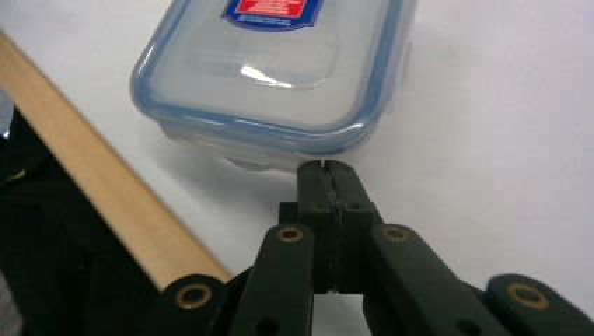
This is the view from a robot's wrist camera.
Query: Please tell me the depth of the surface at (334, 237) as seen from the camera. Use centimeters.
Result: 8.0 centimeters
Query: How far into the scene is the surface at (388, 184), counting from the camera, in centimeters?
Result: 14.4 centimeters
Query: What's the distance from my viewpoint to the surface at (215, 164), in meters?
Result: 0.163 meters
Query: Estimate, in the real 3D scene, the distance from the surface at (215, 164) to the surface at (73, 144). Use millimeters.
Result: 93 millimeters
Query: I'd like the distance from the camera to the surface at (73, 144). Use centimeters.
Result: 18.2 centimeters
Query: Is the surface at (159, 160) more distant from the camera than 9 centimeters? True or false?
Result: true
